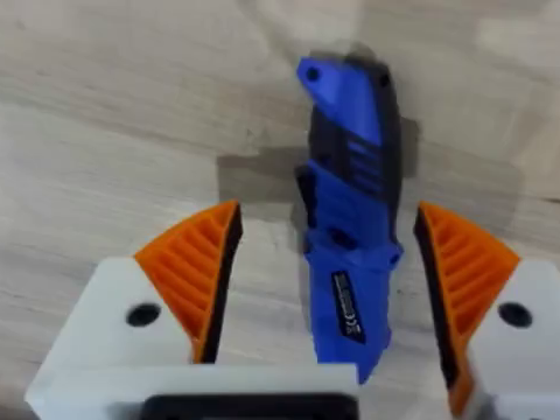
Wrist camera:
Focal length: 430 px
Input: Point (195,74) — depth?
(A) 23.3 cm
(B) 4.5 cm
(C) 13.4 cm
(D) 7.7 cm
Output: (A) 23.3 cm
Input: Measure how far point (544,146) and point (417,54) are from each other.
(A) 9.1 cm
(B) 6.5 cm
(C) 12.8 cm
Output: (A) 9.1 cm
Input: Quick one: depth of point (301,155)?
(A) 12.3 cm
(B) 6.1 cm
(C) 24.7 cm
Output: (C) 24.7 cm
Input: How far from point (407,401) is point (411,70)?
(A) 25.2 cm
(B) 13.6 cm
(C) 46.6 cm
Output: (A) 25.2 cm
